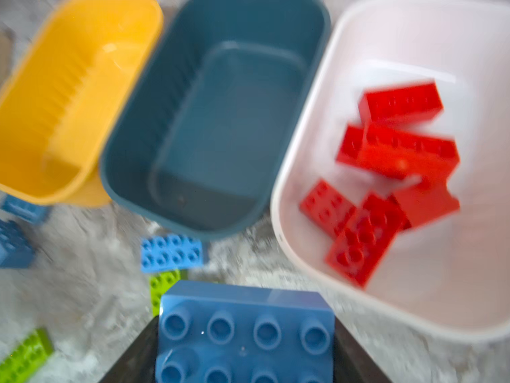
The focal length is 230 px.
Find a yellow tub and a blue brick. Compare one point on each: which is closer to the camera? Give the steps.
Yellow tub: pixel (46, 125), depth ≈ 29.9 cm
Blue brick: pixel (245, 341), depth ≈ 8.0 cm
Depths: 8.0 < 29.9
Answer: blue brick
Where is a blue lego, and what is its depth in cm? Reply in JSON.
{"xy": [6, 247], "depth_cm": 24.6}
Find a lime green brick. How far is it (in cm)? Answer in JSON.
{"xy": [33, 352], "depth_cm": 22.7}
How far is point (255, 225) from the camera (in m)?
0.23
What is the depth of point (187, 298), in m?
0.08
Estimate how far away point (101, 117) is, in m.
0.31
